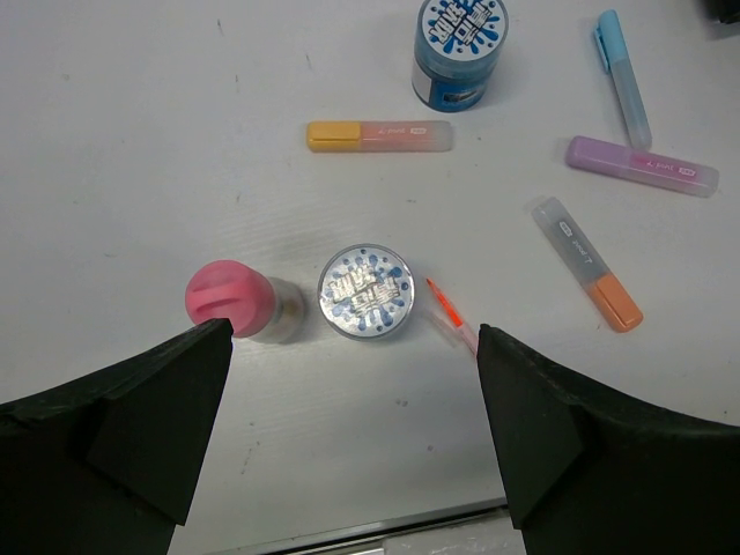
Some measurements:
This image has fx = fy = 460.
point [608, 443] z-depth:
6.6 cm
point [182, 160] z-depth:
38.0 cm
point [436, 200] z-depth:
36.8 cm
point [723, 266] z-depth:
35.3 cm
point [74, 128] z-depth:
38.8 cm
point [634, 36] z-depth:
38.0 cm
